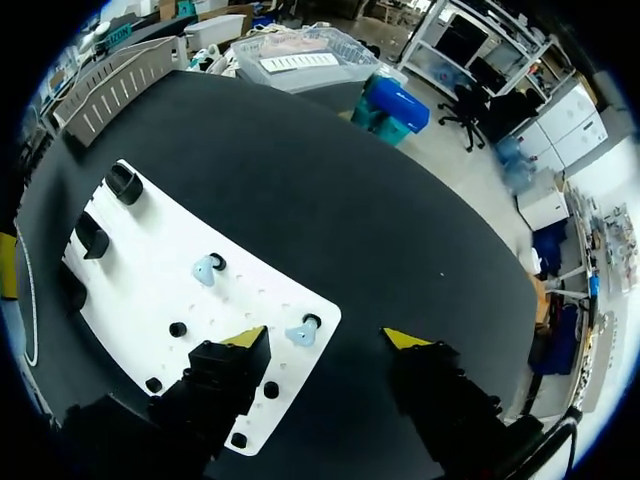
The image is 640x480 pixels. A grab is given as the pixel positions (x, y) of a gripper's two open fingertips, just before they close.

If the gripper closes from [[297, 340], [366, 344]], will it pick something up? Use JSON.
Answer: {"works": false, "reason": "finger_hits_object"}

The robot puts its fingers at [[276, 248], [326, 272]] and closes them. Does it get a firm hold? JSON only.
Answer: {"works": false, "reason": "misses"}

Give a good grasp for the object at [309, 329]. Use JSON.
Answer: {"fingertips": [[295, 354], [298, 302]]}

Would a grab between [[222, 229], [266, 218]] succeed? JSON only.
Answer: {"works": false, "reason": "misses"}

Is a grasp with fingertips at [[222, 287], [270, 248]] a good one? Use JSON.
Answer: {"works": false, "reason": "finger_hits_object"}

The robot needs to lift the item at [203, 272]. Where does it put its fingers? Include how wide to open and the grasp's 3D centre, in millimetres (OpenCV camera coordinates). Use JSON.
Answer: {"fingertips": [[191, 278], [235, 271]], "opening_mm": 34, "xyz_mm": [-78, 17, 133]}

